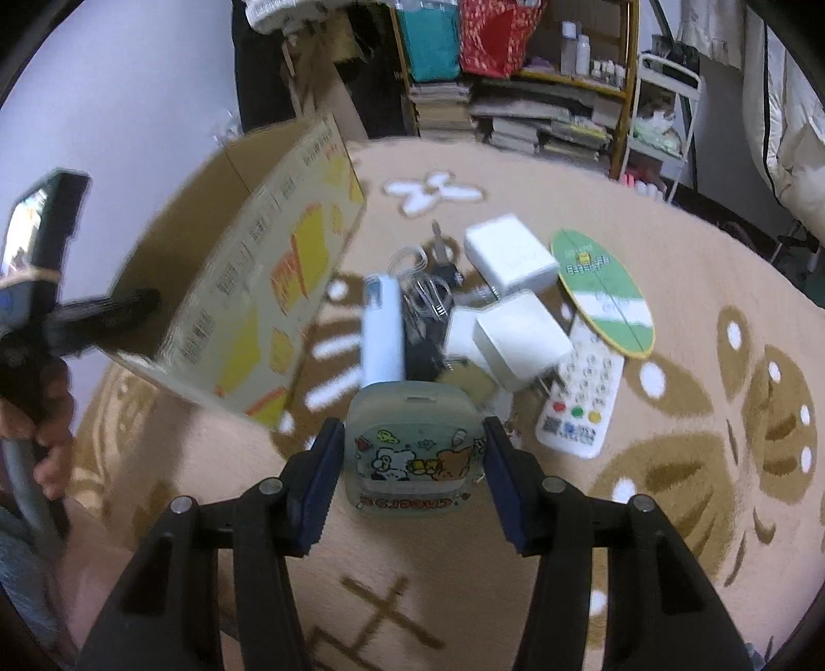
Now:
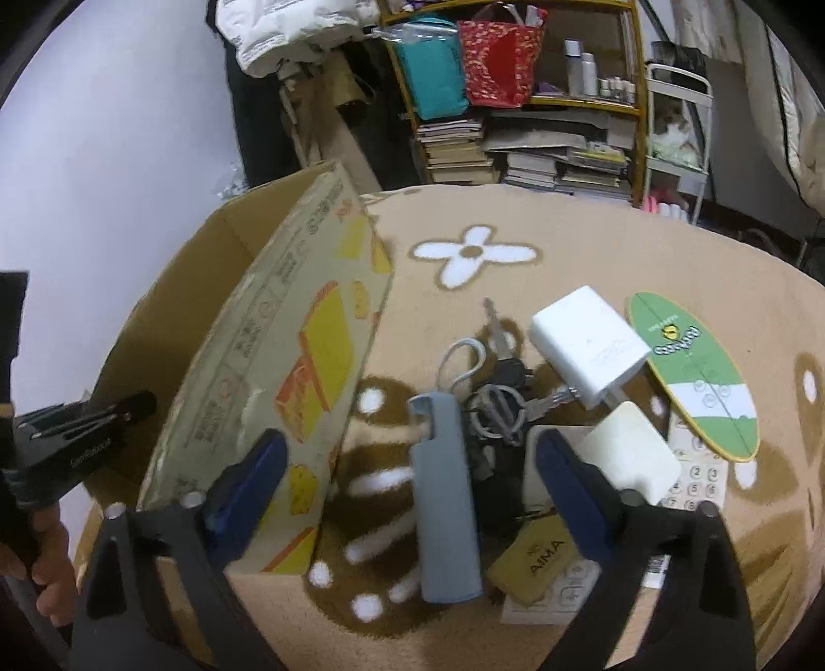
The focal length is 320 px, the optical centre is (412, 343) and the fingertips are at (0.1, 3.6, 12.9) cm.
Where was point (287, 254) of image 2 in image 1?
[288, 177]
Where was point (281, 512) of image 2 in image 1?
[264, 365]
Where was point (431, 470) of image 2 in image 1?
[375, 329]
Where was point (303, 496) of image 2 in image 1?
[281, 357]
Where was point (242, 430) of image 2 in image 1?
[247, 291]
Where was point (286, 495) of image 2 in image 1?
[269, 351]
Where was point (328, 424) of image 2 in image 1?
[305, 306]
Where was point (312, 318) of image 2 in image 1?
[301, 225]
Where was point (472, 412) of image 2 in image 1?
[411, 296]
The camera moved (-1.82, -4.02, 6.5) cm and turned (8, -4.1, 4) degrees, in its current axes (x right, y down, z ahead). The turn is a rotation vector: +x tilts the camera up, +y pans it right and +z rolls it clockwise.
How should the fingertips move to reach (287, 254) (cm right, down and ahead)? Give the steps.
Match in image 1: (288, 177)
Lens distortion: too large to triangulate
Depth by eye ≈ 13.9 cm
Right of the camera ≈ -5.9 cm
Down from the camera ≈ -4.2 cm
Offset = (right, down, depth) − fingertips = (-5.9, -4.2, 13.9) − (0.1, 3.6, 12.9) = (-6.0, -7.8, 1.0) cm
Would closing now pinch that exact spot? no
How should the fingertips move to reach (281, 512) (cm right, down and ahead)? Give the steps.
Match in image 1: (264, 365)
Lens distortion: too large to triangulate
Depth by eye ≈ 12.8 cm
Right of the camera ≈ -6.3 cm
Down from the camera ≈ 8.1 cm
Offset = (right, down, depth) − fingertips = (-6.3, 8.1, 12.8) − (0.1, 3.6, 12.9) = (-6.4, 4.5, -0.1) cm
Would closing now pinch that exact spot? no
